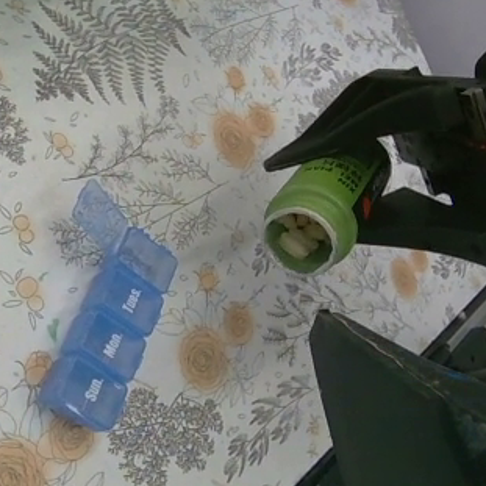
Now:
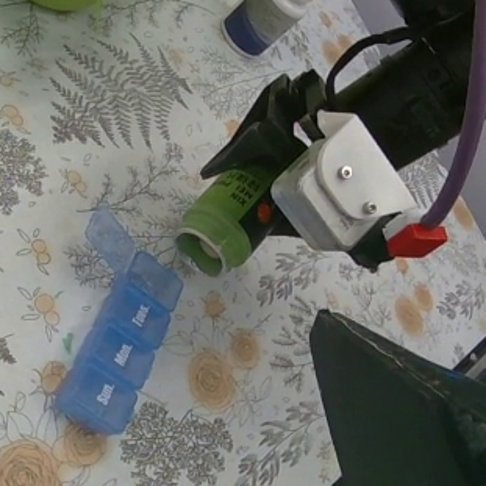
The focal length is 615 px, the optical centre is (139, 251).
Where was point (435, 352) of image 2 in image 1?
[426, 314]
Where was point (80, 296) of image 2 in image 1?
[66, 276]
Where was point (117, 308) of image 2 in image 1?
[107, 293]
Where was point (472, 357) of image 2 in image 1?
[462, 316]
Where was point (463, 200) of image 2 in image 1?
hidden
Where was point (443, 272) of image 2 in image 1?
hidden
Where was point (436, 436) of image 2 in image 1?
on the gripper
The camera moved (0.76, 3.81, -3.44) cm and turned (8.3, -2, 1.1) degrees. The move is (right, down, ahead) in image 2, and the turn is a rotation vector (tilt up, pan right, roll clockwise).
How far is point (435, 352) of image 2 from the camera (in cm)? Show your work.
Same point in image 1: (426, 314)
Lens distortion: small
Corrected for the turn = (426, 314) rotated by (-8.3, 2, -1.1) degrees = (462, 402)
Parallax in y = 402 - 352 = 50 px
Pixels from centre = 402 - 251 = 151 px
Depth = (focal length × move down - pixels from centre × move ahead) / parallax = (615 × 3.81 - 151 × (-3.44)) / 50 = (2343.15 - (-519.44)) / 50 = 2862.59 / 50 = 57.3 cm
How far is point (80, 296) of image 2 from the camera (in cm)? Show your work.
Same point in image 1: (66, 276)
Lens distortion: small
Corrected for the turn = (66, 276) rotated by (-8.3, 2, -1.1) degrees = (88, 367)
Parallax in y = 367 - 296 = 71 px
Pixels from centre = 367 - 251 = 116 px
Depth = (focal length × move down - pixels from centre × move ahead) / parallax = (615 × 3.81 - 116 × (-3.44)) / 71 = (2343.15 - (-399.04)) / 71 = 2742.19 / 71 = 38.6 cm
